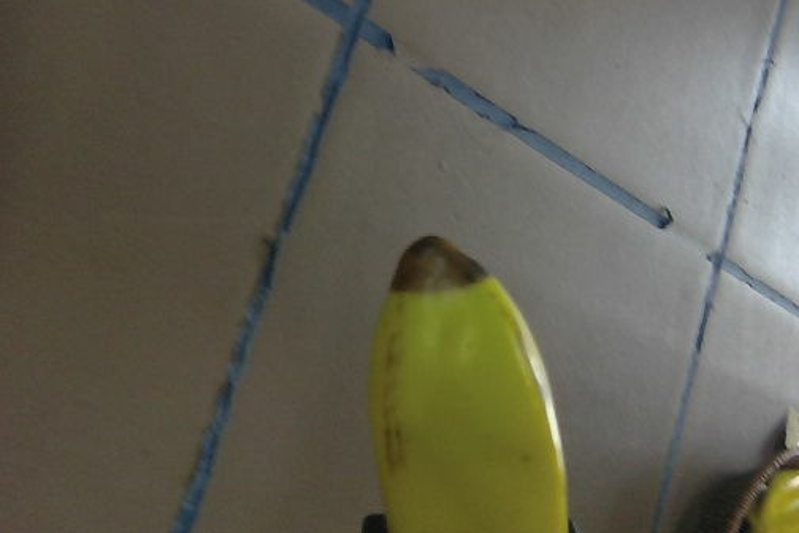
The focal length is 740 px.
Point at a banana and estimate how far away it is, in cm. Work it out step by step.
Location: (466, 430)
Edge pixels: (370, 408), (545, 380)
Size in the image = √((545 − 370)² + (408 − 380)²) = 177 px
Physical size ≈ 3.4 cm
Depth = focal length × physical size / size in the image = 740 × 3.4 / 177 = 14.2 cm
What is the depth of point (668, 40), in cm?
52.8
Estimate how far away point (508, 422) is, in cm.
13.4
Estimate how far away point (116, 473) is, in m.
0.29
